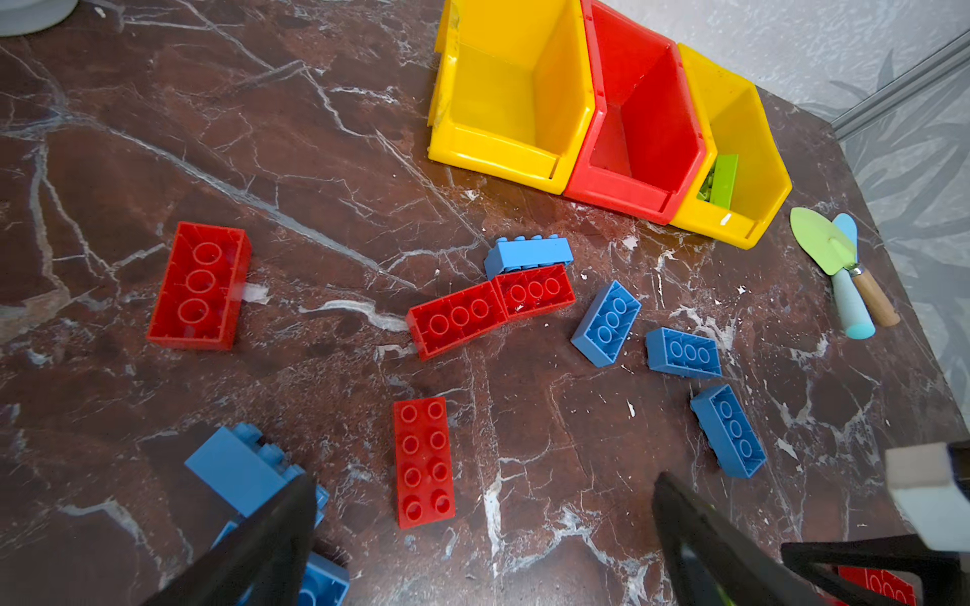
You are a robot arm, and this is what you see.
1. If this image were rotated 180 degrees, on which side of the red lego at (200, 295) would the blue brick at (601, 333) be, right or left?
left
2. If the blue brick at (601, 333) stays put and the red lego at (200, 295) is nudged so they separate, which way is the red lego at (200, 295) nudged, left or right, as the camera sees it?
left
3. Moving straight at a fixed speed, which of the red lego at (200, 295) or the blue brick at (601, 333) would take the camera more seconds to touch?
the blue brick
